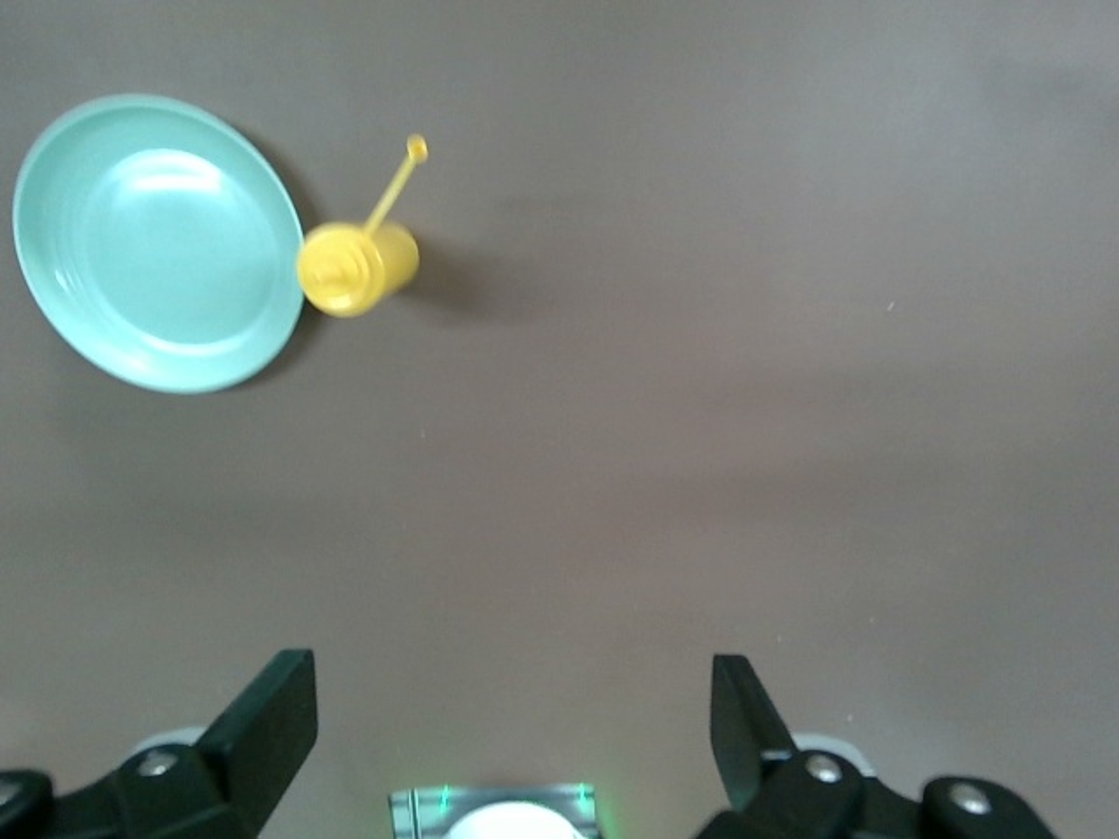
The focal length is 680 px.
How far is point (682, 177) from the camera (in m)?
0.490
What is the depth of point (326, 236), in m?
0.356
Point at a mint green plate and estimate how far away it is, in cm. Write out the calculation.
Location: (158, 226)
Opposite edges: (157, 98), (157, 388)
Apparent size = 388 - 98 = 290 px
Physical size: about 20.0 cm
Depth = focal length * physical size / apparent size = 680 * 20.0 / 290 = 46.9 cm
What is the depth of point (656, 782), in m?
0.651
